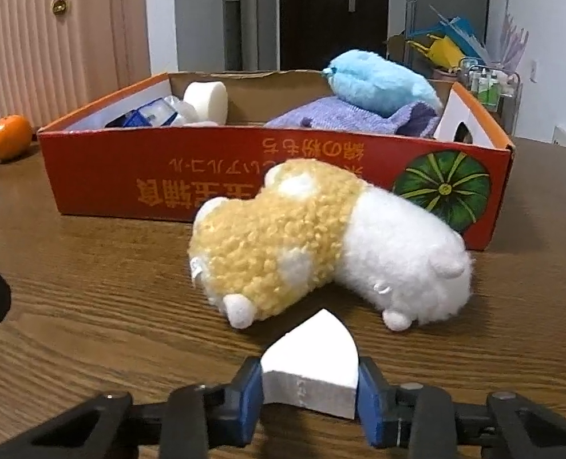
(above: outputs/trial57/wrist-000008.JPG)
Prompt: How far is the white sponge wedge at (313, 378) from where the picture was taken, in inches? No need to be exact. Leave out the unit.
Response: 5

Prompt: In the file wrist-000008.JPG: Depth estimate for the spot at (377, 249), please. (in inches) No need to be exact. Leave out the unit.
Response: 7

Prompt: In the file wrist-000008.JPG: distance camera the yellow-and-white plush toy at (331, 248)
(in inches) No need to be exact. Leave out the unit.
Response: 8

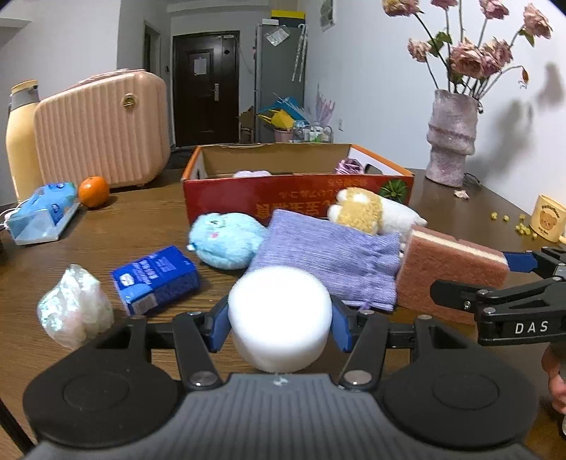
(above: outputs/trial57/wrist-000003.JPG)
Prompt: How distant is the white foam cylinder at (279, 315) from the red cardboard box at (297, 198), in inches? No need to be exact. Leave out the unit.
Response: 9

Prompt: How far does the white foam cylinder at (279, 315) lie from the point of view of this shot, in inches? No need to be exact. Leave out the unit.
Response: 5

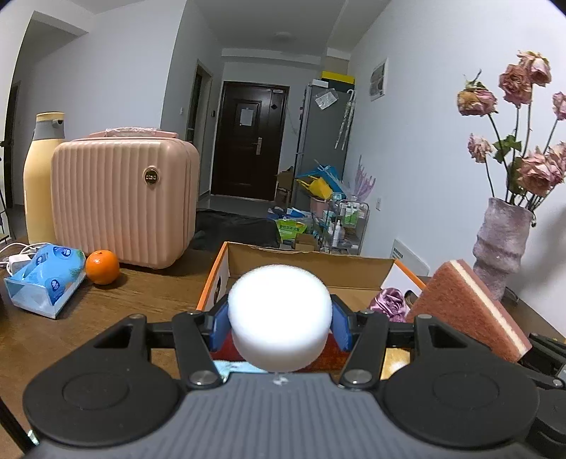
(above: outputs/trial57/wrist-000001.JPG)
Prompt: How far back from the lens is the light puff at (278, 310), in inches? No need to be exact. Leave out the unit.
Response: 5

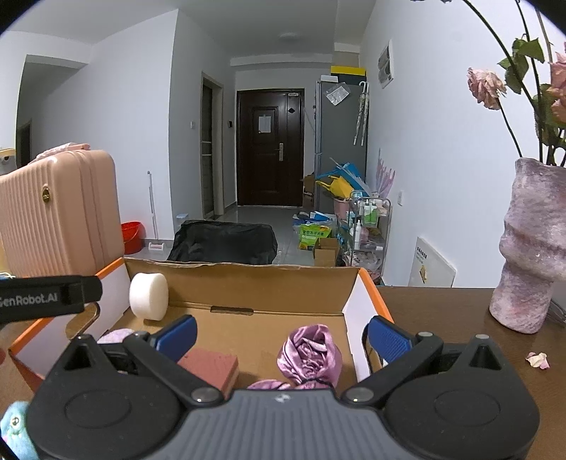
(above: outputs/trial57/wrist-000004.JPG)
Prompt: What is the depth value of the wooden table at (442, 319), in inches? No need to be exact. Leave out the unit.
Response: 13

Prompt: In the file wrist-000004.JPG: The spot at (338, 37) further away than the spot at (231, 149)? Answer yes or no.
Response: No.

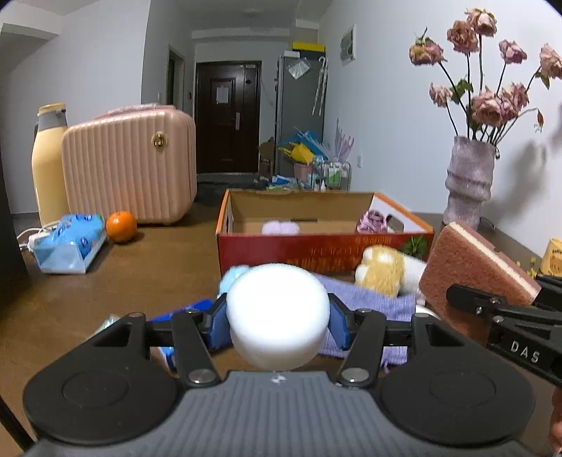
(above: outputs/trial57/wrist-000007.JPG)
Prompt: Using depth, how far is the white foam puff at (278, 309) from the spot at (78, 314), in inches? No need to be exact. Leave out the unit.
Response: 12

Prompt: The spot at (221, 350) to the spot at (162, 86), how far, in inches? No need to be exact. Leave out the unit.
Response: 138

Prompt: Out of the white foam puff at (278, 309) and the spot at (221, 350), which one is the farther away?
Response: spot at (221, 350)

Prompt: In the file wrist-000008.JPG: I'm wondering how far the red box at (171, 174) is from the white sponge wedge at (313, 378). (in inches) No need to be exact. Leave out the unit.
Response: 7

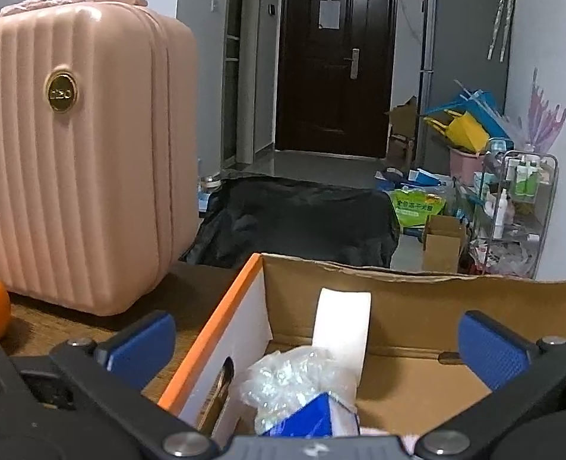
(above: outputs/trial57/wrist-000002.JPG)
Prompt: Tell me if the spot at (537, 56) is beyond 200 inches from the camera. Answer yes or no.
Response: No.

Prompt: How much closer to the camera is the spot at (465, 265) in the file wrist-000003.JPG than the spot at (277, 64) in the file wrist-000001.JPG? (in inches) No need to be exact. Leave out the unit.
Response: 150

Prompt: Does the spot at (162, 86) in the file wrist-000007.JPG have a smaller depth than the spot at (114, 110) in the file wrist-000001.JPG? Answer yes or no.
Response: No.

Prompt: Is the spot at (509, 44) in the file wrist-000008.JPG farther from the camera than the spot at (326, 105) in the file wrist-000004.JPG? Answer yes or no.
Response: No.

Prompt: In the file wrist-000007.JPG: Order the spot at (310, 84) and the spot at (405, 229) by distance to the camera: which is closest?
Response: spot at (405, 229)

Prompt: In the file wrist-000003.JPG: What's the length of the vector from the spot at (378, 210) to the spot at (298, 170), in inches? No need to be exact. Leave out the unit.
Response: 11

